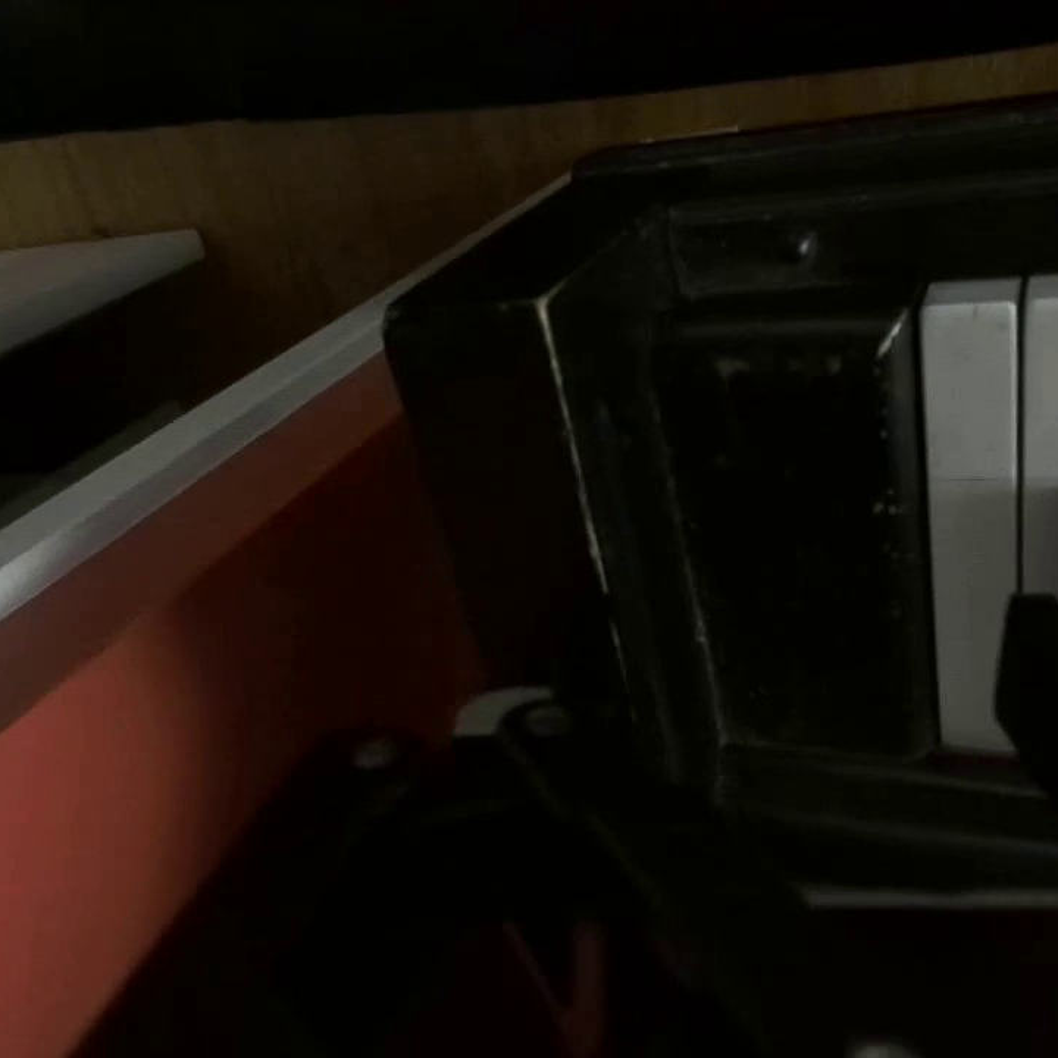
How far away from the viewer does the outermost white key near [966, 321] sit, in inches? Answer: 10
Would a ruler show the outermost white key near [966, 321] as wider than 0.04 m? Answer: No
